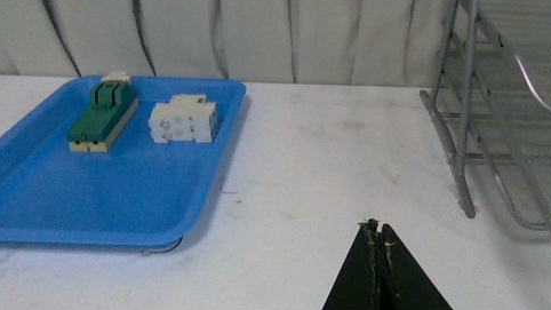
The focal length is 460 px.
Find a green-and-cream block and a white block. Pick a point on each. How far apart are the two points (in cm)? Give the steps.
Green-and-cream block: at (102, 111), depth ~ 60.2 cm
White block: at (183, 118), depth ~ 58.4 cm
Difference across the image ~ 11.5 cm
Depth difference = 60.2 - 58.4 = 1.8 cm
Straight-line distance = sqrt(difference across the image**2 + depth difference**2) = sqrt(11.5**2 + 1.8**2) = 11.6 cm
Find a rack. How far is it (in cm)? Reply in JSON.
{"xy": [500, 50], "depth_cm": 42.9}
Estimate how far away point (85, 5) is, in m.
0.67
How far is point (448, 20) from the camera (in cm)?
59.0
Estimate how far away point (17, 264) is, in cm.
42.3
